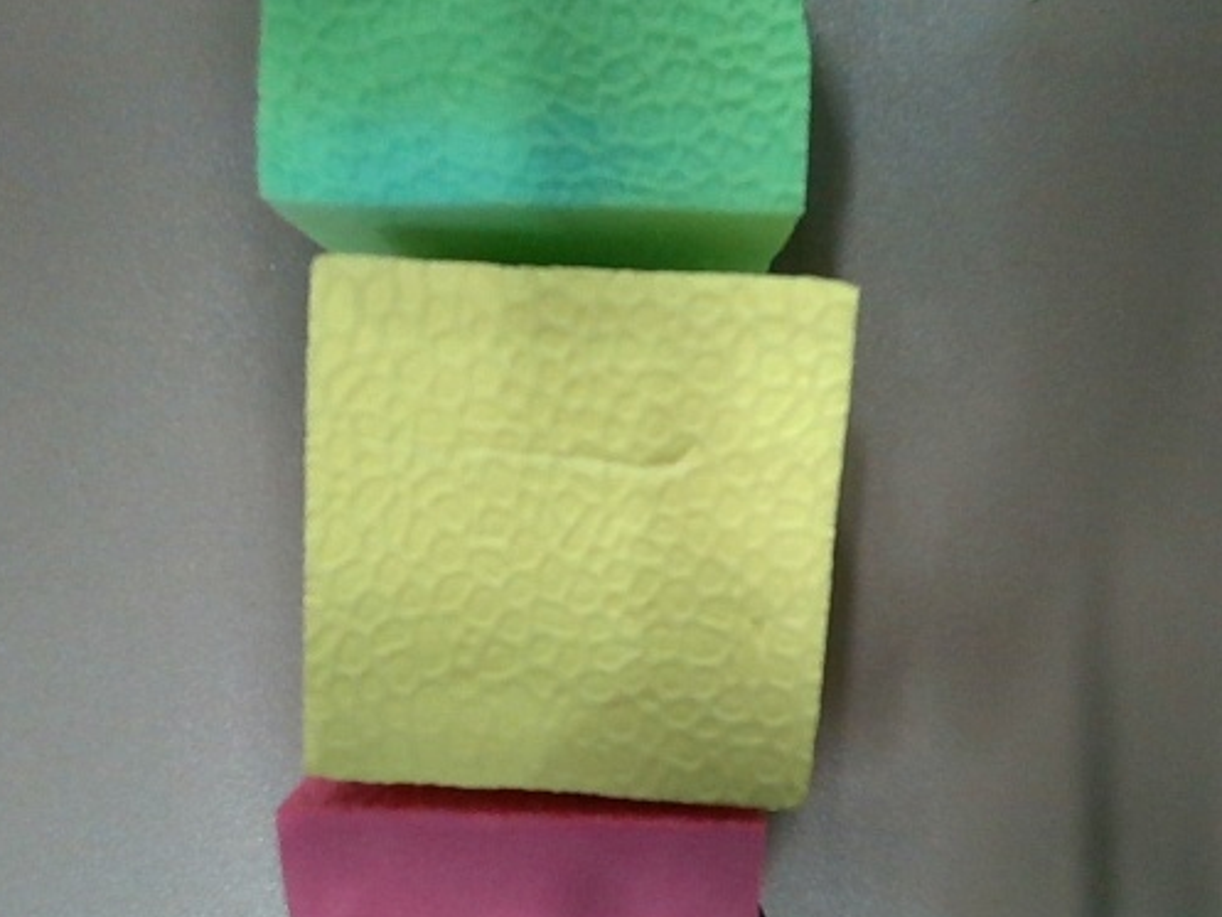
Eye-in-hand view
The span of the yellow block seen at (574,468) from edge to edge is 6cm.
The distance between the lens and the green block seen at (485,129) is 10cm.
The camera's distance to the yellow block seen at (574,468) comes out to 11cm.
